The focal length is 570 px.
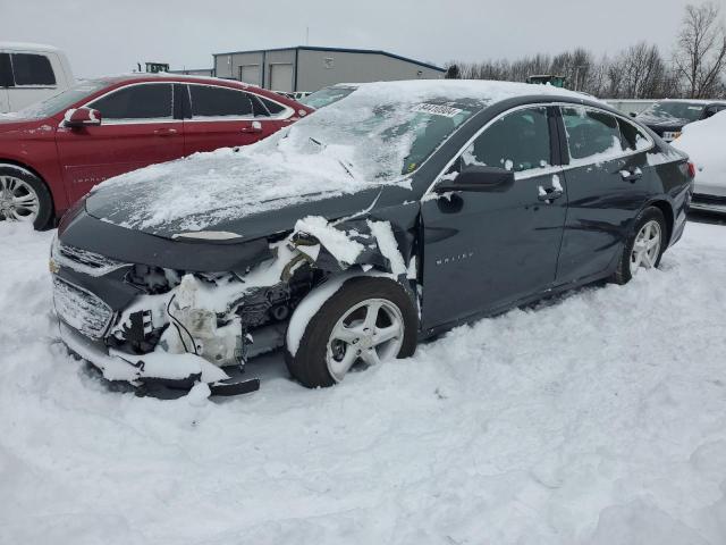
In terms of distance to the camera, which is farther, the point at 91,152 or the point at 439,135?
the point at 91,152

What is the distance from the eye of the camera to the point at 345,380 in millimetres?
3072

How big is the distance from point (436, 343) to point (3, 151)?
4.64 metres

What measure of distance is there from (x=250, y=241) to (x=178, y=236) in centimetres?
33

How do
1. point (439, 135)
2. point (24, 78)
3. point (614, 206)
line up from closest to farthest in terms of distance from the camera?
point (439, 135), point (614, 206), point (24, 78)

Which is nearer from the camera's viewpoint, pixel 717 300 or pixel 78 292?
pixel 78 292

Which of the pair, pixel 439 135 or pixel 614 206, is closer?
pixel 439 135

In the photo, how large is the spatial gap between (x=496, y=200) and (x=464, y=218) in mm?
302

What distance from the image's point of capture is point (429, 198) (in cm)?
320

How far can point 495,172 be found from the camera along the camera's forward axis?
322cm

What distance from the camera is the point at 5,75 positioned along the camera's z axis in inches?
325

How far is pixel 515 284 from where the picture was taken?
12.4ft

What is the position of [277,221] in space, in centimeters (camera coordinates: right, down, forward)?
(-43, -25, 282)

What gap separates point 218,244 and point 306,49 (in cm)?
3891

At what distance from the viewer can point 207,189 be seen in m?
3.11

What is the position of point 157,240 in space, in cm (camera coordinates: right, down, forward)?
(-98, -15, 268)

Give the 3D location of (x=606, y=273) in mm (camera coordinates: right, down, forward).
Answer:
(1969, 5, 4574)

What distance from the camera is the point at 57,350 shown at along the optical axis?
10.5 feet

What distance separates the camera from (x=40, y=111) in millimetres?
5887

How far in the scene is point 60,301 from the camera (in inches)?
118

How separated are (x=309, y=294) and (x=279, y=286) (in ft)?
0.53

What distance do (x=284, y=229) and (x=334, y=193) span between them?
39cm

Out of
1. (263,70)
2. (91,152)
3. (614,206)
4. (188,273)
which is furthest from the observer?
(263,70)
